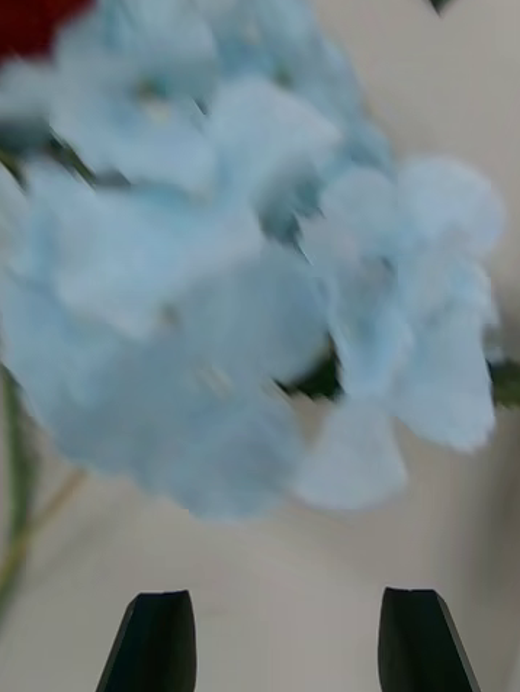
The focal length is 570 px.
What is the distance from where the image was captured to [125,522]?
0.23m

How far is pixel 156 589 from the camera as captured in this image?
22.8 centimetres

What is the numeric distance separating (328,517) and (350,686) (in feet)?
0.20

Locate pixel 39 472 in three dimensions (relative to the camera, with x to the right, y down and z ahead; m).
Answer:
(-0.091, 0.052, 0.239)

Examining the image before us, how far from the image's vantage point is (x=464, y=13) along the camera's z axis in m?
0.19

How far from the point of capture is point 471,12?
190 mm

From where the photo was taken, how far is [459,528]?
197 mm

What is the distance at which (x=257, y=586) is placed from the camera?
8.51 inches

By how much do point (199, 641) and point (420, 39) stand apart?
23.7 centimetres

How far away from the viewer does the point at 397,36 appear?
0.20m

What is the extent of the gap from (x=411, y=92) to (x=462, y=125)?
0.02 m

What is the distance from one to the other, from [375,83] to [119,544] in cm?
20.1

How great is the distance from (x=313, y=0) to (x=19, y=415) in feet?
0.66

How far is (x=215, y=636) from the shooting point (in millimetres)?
221

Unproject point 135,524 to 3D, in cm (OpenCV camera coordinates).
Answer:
(-4.9, 7.0, 22.8)

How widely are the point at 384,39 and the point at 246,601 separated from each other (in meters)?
0.21

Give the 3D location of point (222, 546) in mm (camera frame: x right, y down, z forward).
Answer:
(-14, 76, 219)

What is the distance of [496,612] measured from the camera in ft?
0.64
